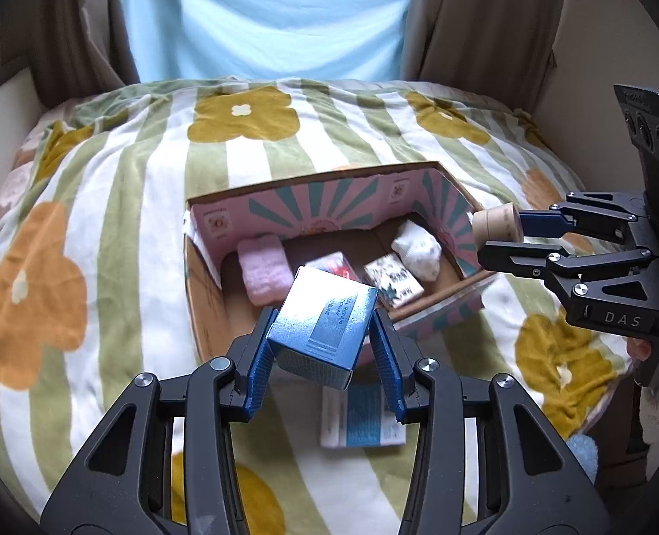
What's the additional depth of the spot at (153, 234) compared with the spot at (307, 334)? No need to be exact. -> Roughly 201 mm.
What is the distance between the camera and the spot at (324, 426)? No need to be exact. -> Roughly 228 mm.
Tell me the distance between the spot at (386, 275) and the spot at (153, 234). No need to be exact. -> Roughly 310 mm.
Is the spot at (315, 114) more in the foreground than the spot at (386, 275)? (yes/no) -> No.
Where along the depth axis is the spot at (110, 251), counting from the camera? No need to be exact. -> Roughly 268 mm.
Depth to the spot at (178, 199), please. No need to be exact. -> Roughly 341 mm.
